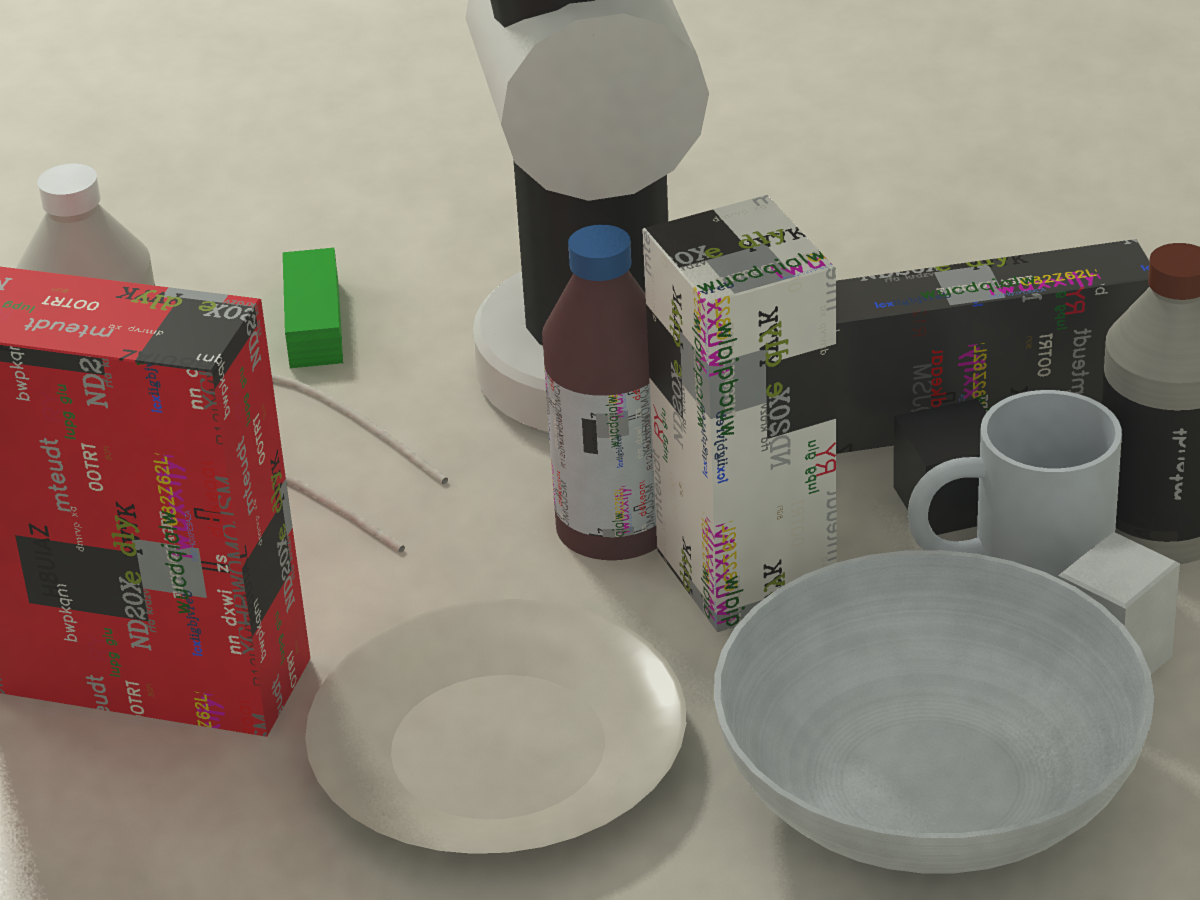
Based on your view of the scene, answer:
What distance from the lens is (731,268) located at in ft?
4.52

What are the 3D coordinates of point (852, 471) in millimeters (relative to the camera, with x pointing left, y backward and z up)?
(-133, -1573, -11)

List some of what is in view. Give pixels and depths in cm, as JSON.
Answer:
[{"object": "bowl", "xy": [933, 708], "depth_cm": 141.2}, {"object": "box", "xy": [977, 333], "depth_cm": 155.5}]

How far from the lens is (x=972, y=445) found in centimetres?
151.0

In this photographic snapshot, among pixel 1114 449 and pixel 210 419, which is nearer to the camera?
pixel 210 419

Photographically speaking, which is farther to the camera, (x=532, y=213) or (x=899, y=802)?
(x=532, y=213)

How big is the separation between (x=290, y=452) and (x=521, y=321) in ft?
0.48

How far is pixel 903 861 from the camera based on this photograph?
1.28m

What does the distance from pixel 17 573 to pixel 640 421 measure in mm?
310

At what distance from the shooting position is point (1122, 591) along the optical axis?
1.39 meters

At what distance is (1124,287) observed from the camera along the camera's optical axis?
155.5 centimetres

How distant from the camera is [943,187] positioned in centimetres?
179.6

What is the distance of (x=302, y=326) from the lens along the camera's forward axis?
5.460 ft

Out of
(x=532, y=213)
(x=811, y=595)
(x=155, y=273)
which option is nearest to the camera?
(x=811, y=595)

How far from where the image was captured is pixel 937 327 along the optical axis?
1549 mm

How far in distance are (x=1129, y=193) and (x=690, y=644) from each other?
1.584 ft

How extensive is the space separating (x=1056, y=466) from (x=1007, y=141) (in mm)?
393

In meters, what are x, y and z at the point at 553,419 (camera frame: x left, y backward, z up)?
(0.023, -1.490, 0.015)
